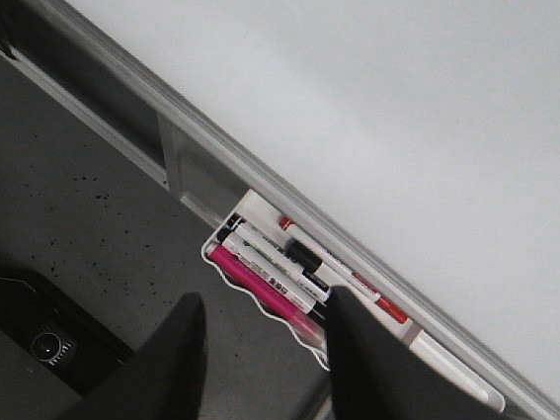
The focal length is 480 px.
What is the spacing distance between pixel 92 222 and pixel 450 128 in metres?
0.990

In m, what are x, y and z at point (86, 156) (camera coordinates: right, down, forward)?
(-0.449, -0.124, 1.114)

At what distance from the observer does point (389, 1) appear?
0.214 metres

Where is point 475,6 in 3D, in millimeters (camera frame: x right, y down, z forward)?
(80, -84, 200)

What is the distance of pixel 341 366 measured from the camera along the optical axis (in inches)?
4.35

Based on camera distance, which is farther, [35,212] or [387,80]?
[35,212]

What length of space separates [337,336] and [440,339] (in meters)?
0.209

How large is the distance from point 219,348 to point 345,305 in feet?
3.378

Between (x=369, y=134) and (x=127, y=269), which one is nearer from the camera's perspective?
(x=369, y=134)

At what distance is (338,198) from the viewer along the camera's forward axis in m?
0.287

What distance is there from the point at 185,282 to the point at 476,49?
37.96 inches

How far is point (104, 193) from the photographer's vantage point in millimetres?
1103

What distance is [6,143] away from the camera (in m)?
1.085

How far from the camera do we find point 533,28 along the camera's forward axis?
195 millimetres

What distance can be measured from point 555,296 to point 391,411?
22.6cm

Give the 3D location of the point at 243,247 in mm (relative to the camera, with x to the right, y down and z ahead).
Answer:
(-33, 34, 436)

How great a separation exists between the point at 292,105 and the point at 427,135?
2.89 inches

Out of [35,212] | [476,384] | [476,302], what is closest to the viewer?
[476,302]

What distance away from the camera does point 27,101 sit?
111.4cm

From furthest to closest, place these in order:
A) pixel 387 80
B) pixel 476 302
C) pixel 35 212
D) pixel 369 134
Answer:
pixel 35 212, pixel 476 302, pixel 369 134, pixel 387 80

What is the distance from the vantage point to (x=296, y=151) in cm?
28.1

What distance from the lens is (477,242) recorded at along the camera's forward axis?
26.2 centimetres

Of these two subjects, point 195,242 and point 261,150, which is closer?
point 261,150
